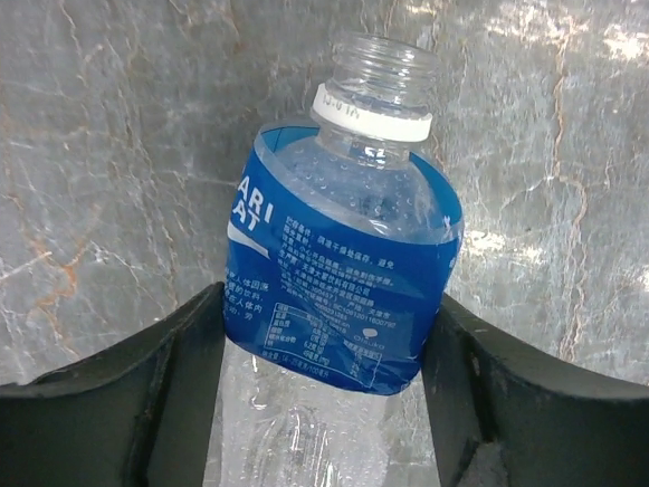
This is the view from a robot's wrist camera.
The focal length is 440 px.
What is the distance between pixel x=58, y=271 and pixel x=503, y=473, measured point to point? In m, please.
0.207
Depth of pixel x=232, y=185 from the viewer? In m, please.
0.186
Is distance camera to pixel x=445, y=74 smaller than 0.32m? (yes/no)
Yes
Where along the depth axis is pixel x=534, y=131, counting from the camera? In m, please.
0.169
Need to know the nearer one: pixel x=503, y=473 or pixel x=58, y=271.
pixel x=503, y=473
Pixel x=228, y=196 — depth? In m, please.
0.187
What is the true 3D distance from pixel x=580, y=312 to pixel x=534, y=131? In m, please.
0.085
